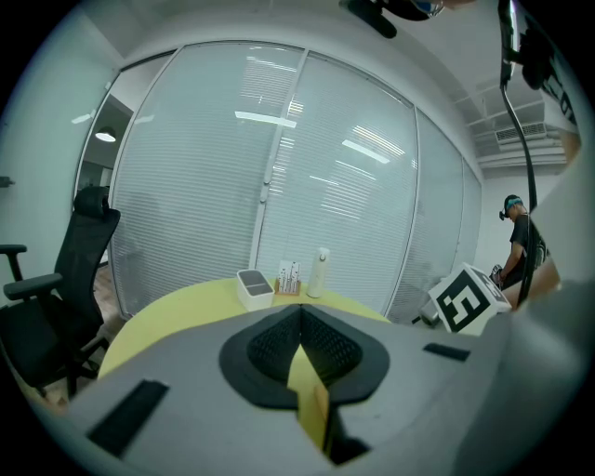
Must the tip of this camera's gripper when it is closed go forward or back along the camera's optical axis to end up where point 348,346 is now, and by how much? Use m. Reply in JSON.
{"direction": "back", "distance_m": 0.051}

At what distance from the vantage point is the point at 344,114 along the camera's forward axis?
28.16 inches

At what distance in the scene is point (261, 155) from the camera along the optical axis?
66.4 cm

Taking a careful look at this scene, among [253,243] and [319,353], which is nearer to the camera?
[319,353]

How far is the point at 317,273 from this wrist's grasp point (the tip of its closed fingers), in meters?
0.44

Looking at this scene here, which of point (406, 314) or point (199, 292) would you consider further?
point (406, 314)

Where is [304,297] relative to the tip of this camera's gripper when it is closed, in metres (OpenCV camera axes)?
(0.015, 0.190, 0.433)

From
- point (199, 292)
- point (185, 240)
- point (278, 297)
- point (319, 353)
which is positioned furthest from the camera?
point (185, 240)

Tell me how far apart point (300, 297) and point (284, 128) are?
33.70 inches

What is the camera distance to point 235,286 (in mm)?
493

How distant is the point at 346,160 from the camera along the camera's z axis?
2.472ft

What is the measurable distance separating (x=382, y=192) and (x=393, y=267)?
55.2cm

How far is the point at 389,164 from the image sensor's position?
816mm

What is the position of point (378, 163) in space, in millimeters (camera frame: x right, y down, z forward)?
(533, -494, 798)

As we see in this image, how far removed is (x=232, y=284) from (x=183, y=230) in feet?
1.43

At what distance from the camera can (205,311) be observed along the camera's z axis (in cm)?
32.2

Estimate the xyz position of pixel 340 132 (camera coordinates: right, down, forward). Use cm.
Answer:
(25.7, -64.3, 72.6)

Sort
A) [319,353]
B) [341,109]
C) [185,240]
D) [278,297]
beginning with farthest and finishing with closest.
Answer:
[341,109] → [185,240] → [278,297] → [319,353]

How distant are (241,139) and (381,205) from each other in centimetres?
93.1

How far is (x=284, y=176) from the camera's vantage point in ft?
2.29

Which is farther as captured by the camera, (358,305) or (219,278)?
(219,278)

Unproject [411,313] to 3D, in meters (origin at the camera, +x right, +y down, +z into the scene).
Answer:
(1.124, 0.769, 1.075)

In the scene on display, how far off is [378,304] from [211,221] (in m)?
1.27

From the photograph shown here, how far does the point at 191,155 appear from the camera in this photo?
582mm

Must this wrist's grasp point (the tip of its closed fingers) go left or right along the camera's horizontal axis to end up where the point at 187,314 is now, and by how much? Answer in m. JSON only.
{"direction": "left", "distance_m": 0.301}

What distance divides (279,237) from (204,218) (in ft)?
1.35

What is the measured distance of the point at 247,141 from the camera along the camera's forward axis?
63.8 cm
